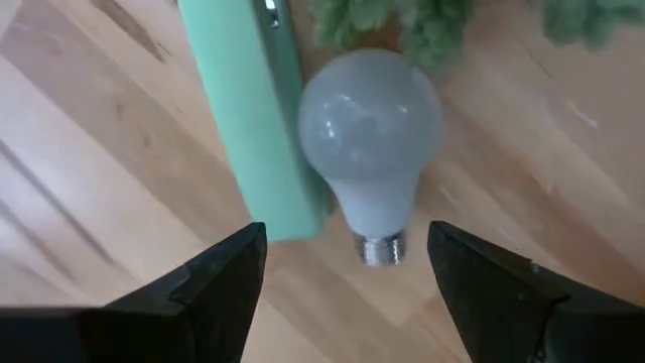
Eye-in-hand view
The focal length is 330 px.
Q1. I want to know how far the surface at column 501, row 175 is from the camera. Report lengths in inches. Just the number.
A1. 5.5

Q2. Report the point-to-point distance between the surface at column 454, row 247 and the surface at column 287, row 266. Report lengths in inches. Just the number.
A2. 3.6

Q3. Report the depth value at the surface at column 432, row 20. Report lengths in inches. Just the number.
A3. 4.8

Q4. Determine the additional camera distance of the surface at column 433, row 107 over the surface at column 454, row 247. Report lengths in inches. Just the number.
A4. 1.5

